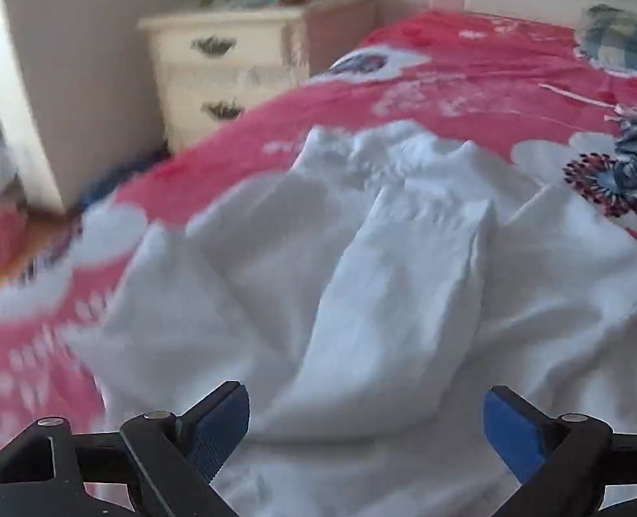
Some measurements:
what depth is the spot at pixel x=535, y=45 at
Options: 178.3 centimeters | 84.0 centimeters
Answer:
84.0 centimeters
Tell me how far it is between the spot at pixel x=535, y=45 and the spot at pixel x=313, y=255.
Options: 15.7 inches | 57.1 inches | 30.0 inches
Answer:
30.0 inches
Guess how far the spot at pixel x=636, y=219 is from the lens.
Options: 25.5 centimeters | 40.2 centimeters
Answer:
40.2 centimeters
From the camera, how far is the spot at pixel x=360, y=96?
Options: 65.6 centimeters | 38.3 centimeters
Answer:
65.6 centimeters
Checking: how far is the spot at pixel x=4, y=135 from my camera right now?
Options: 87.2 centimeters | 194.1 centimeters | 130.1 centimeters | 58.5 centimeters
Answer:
130.1 centimeters
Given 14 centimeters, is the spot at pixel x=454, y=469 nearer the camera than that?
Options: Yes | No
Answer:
No
